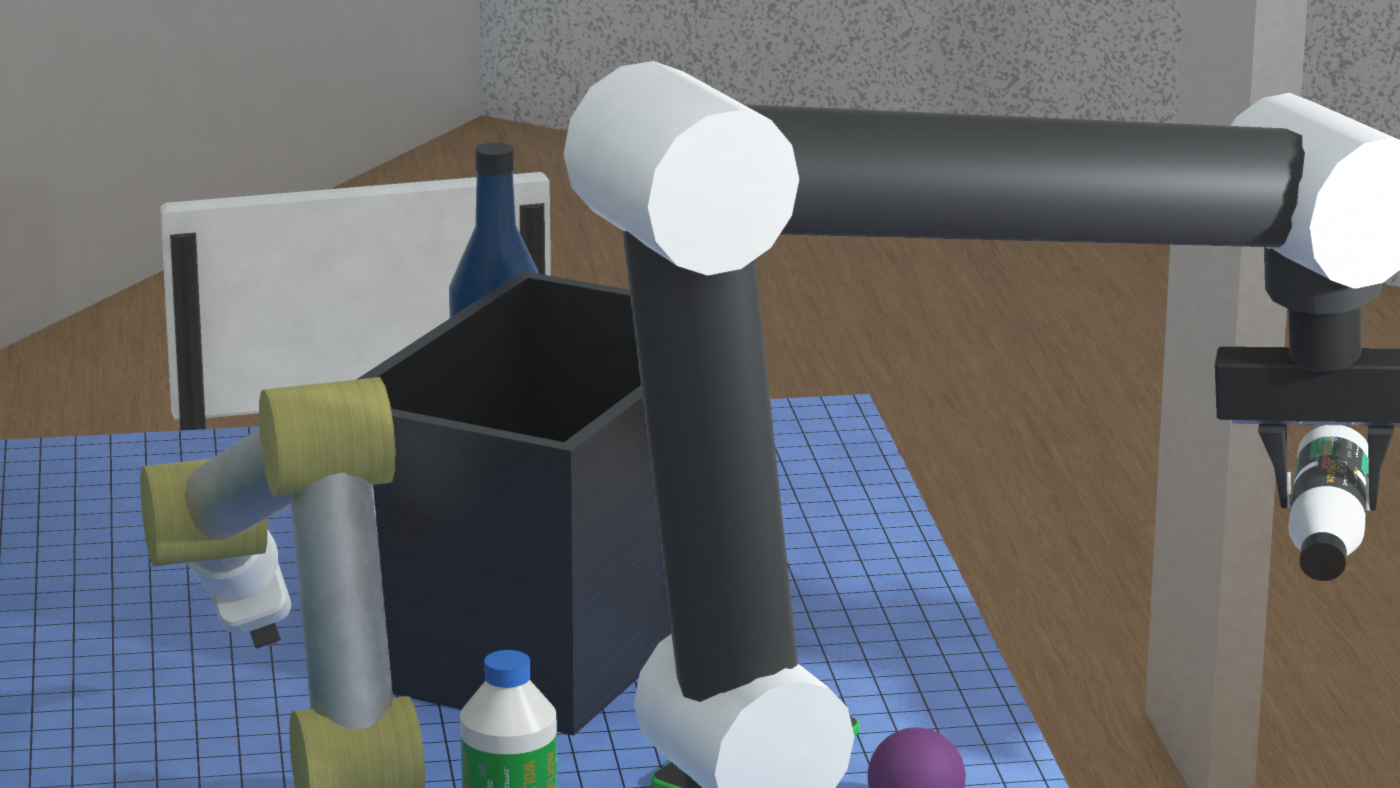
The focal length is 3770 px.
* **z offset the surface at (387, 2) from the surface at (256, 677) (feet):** 13
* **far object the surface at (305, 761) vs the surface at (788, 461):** surface at (788, 461)
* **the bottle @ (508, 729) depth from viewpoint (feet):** 8
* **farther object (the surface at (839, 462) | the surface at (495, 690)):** surface at (839, 462)
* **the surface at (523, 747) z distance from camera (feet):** 8
